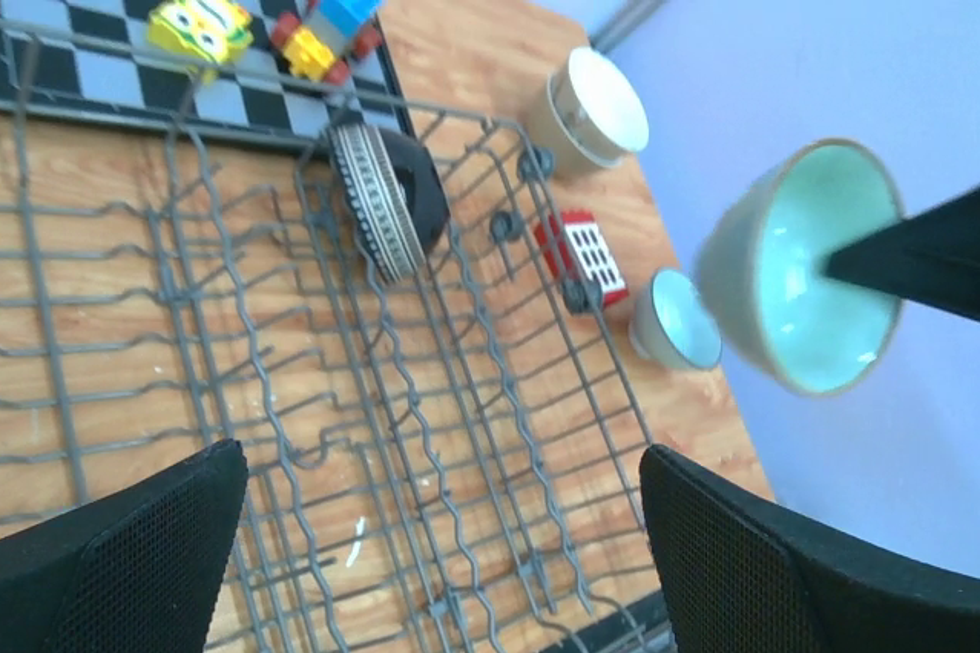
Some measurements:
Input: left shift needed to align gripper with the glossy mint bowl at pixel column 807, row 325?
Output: No.
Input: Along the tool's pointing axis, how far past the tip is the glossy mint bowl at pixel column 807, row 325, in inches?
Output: 6.4 inches.
